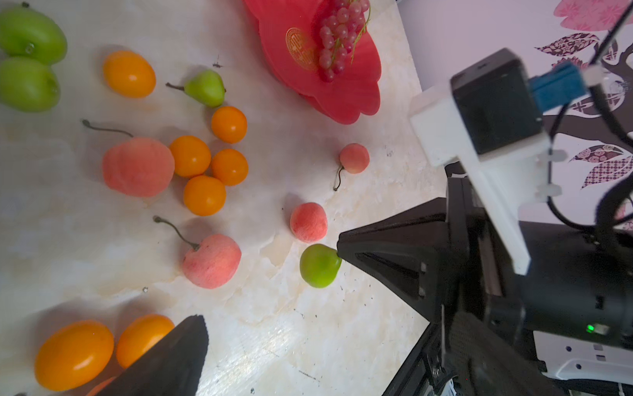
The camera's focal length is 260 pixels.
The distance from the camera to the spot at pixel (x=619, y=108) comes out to 47.9 cm.
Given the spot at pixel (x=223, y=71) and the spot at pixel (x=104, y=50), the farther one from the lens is the spot at pixel (x=223, y=71).
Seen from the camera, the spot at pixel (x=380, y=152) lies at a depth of 46.1 cm.
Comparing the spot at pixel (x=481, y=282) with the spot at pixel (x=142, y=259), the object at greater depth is the spot at pixel (x=142, y=259).
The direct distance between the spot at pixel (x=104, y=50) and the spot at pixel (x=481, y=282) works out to 30.3 cm.
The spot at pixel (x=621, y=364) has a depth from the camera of 29.6 cm.
